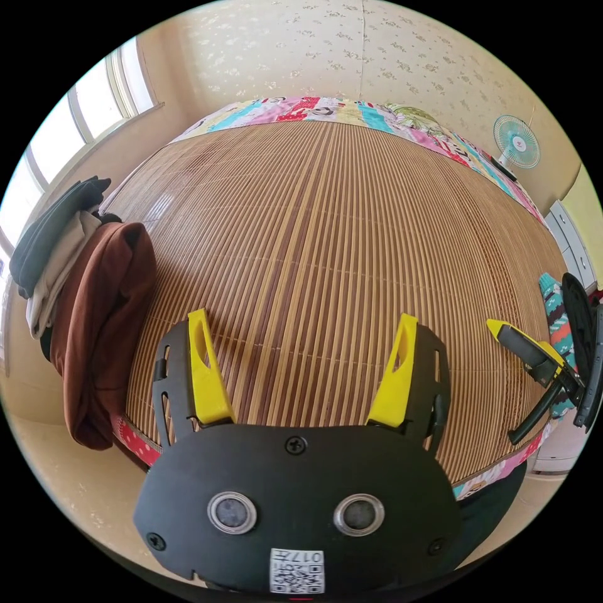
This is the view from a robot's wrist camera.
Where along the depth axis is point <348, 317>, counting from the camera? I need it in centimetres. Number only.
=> 14.5
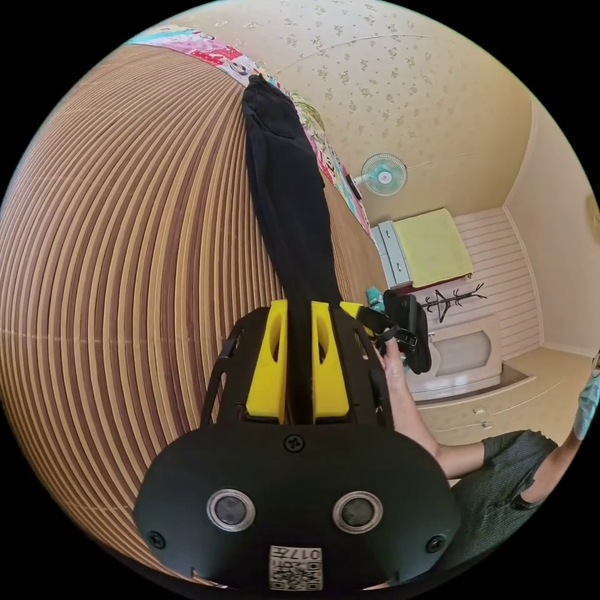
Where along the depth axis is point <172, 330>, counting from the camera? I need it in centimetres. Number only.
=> 11.7
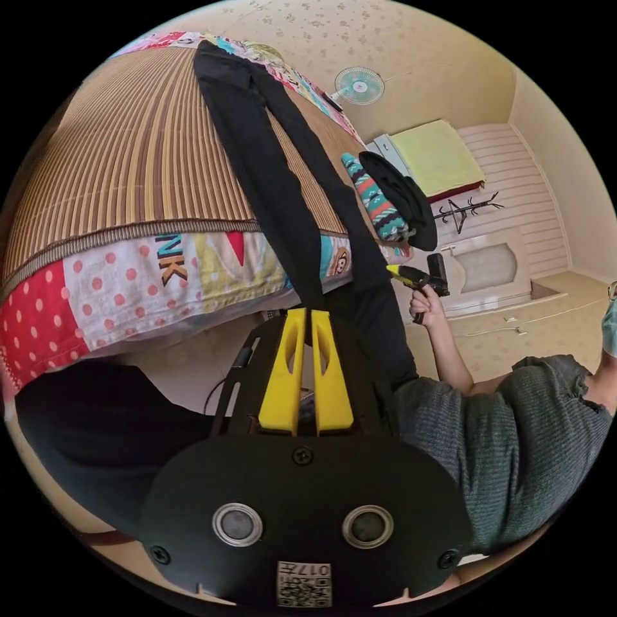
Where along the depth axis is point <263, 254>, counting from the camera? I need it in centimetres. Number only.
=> 21.5
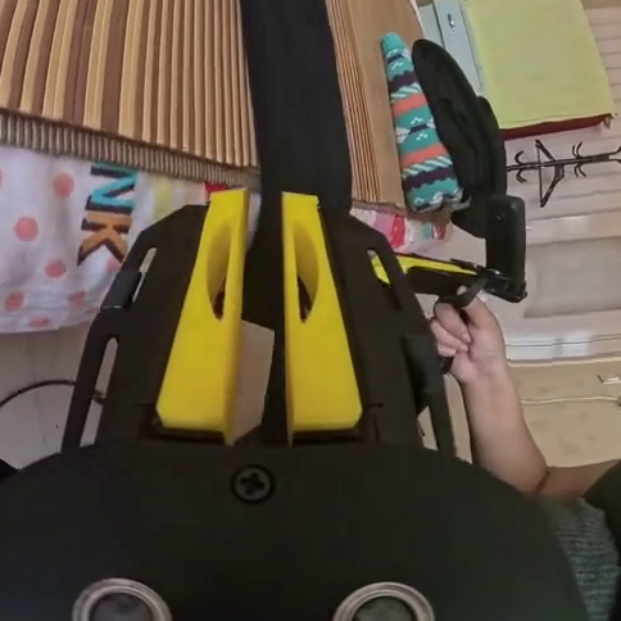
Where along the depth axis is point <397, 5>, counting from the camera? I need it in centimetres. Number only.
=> 80.4
